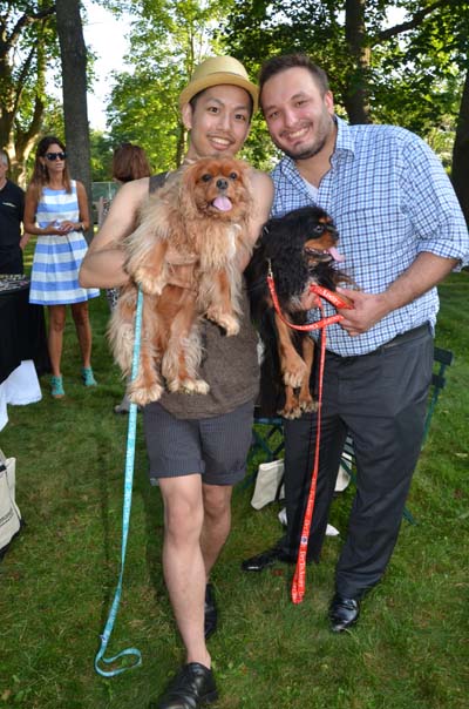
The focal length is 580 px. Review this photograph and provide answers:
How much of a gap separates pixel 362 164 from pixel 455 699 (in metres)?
2.24

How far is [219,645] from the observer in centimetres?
273

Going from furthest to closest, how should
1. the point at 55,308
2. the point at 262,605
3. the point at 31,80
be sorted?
the point at 31,80 > the point at 55,308 > the point at 262,605

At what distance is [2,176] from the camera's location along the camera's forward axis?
19.5ft

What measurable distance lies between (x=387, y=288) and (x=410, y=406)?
55cm

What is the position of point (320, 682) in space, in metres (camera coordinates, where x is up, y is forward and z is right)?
(-1.41, 2.51, 0.37)

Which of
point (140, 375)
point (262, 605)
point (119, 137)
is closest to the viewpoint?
point (140, 375)

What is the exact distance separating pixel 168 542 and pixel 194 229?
4.04 ft

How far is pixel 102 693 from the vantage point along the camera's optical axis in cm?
247

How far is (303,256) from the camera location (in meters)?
2.54

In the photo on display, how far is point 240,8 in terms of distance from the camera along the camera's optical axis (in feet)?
43.1

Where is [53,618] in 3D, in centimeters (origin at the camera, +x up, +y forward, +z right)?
(-132, 293, -91)

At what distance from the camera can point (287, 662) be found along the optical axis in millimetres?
2627

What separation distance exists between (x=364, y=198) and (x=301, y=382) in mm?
903

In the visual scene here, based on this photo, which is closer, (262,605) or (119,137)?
(262,605)

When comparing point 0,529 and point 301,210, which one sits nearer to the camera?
point 301,210

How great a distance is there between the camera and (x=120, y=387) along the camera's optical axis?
633 centimetres

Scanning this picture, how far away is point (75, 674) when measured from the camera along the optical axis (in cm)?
258

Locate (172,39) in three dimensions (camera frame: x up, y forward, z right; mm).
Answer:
(13367, 24828, -2614)

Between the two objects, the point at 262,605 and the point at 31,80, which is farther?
the point at 31,80

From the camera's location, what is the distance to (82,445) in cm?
497

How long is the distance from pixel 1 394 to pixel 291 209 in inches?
132

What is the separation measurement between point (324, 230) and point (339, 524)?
207 cm
